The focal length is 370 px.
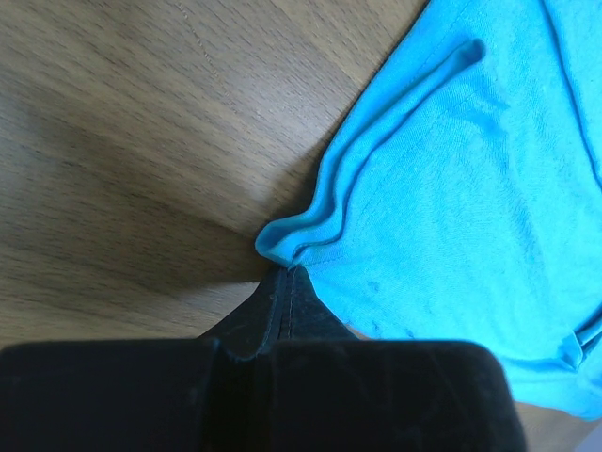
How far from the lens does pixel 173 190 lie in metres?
0.12

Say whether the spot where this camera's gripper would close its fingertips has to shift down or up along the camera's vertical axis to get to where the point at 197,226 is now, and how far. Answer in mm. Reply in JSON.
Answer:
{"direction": "up", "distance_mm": 18}

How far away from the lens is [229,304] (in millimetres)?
148

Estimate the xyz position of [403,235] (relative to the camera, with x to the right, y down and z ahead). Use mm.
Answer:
(46, 2, 171)

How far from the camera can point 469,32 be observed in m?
0.14

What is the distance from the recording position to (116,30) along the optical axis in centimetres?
9.0

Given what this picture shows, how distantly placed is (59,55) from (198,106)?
3.5 cm

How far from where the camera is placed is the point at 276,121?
12.0 centimetres

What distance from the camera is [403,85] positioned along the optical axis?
0.14m

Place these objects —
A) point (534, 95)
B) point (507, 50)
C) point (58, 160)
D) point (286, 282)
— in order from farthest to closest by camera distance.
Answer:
point (534, 95)
point (507, 50)
point (286, 282)
point (58, 160)

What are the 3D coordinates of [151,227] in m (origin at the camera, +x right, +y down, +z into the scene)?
(-0.049, -0.001, 0.118)

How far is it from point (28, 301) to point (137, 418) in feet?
0.35

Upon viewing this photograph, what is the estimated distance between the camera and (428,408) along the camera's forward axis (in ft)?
0.10

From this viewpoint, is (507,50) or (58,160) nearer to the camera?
(58,160)

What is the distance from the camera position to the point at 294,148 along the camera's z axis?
0.421 feet

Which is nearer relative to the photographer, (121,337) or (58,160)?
(58,160)

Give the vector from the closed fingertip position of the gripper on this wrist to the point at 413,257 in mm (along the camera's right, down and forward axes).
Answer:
(60, -3, 33)

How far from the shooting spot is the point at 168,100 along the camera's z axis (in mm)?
103

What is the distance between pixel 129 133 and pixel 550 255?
0.27m

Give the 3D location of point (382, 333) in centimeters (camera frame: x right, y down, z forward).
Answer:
(4.3, 5.6, 20.1)

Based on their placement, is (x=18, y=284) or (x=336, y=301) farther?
(x=336, y=301)

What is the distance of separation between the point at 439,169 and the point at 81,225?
0.454 ft

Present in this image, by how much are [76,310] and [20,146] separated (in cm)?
5.5

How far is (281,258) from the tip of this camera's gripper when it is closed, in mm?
9

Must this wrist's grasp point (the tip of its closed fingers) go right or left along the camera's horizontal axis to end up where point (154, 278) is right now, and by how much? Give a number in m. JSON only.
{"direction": "left", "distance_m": 0.046}

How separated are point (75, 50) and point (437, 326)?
221mm

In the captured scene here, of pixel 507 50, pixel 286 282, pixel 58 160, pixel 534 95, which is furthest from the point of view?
pixel 534 95
